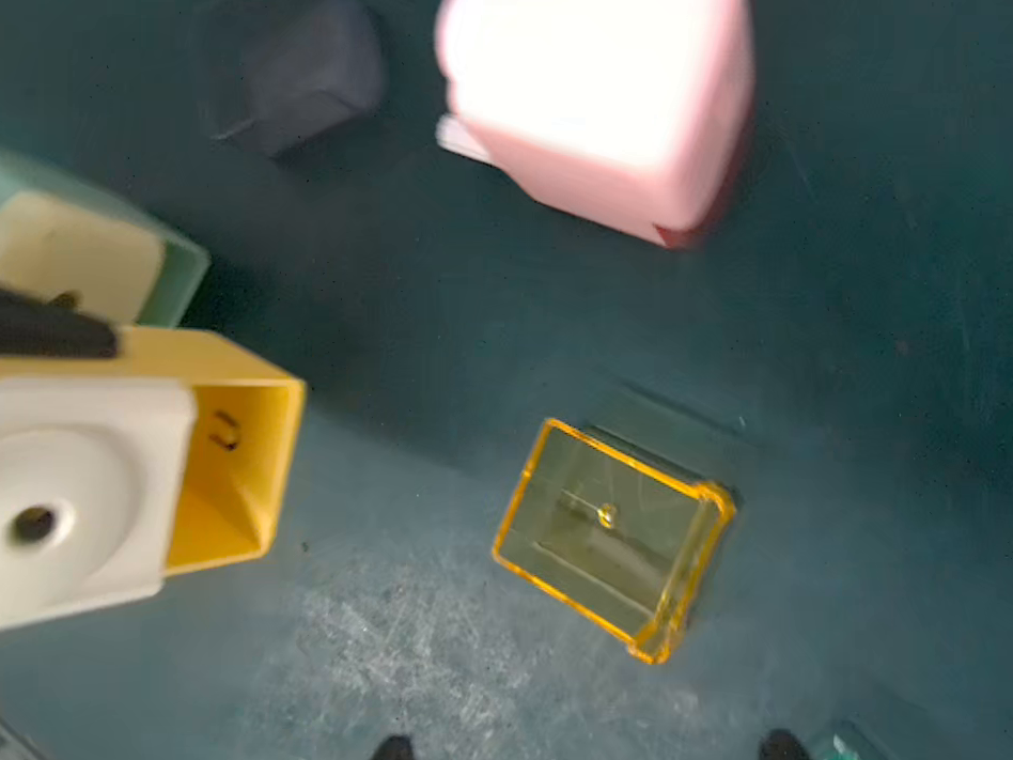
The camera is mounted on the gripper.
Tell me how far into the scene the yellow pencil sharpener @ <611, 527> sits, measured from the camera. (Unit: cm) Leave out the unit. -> 23.9
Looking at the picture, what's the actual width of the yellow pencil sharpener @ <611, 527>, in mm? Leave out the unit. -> 68
